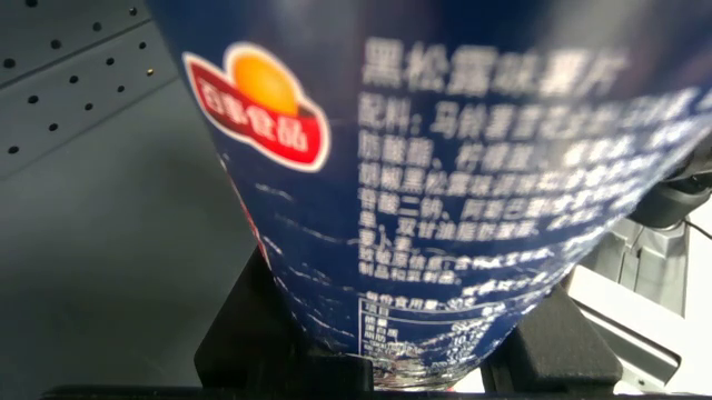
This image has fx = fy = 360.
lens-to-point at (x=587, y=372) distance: 6.1 cm
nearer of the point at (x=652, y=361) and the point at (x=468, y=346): the point at (x=468, y=346)
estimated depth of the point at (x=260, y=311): 7.3 cm
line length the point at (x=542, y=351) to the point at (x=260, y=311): 5.3 cm
